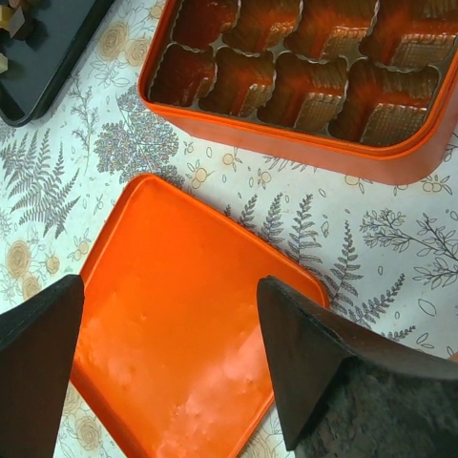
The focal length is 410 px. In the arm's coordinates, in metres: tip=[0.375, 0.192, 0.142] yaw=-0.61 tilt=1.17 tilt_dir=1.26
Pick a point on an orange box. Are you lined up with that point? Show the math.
Orange box: pixel (410, 45)
Going straight down, the gripper lands at: (294, 297)
Gap right in the image ~ 0.080 m
Gap up in the image ~ 0.142 m
Image right, in the arm's axes = (cos(yaw), sin(yaw)) = (cos(-0.61), sin(-0.61)) = (0.820, -0.573)
Image up, in the arm's axes = (-sin(yaw), cos(yaw)) = (0.573, 0.820)
Move = gap right * image right + gap up * image up = 0.080 * (0.820, -0.573) + 0.142 * (0.573, 0.820) = (0.147, 0.071) m
Target = tip + move = (0.375, 0.192) + (0.147, 0.071) = (0.522, 0.263) m
Length of the move = sqrt(0.147**2 + 0.071**2) = 0.163 m
Lined up (within 0.02 m)? 0.163 >= 0.02, so no
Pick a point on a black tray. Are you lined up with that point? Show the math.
Black tray: pixel (20, 91)
Going straight down, the gripper lands at: (294, 297)
Gap right in the image ~ -0.300 m
Gap up in the image ~ 0.242 m
Image right, in the arm's axes = (cos(yaw), sin(yaw)) = (cos(-0.61), sin(-0.61)) = (0.820, -0.573)
Image up, in the arm's axes = (-sin(yaw), cos(yaw)) = (0.573, 0.820)
Move = gap right * image right + gap up * image up = -0.300 * (0.820, -0.573) + 0.242 * (0.573, 0.820) = (-0.107, 0.370) m
Target = tip + move = (0.375, 0.192) + (-0.107, 0.370) = (0.268, 0.562) m
Length of the move = sqrt((-0.107)**2 + 0.370**2) = 0.385 m
Lined up (within 0.02 m)? 0.385 >= 0.02, so no
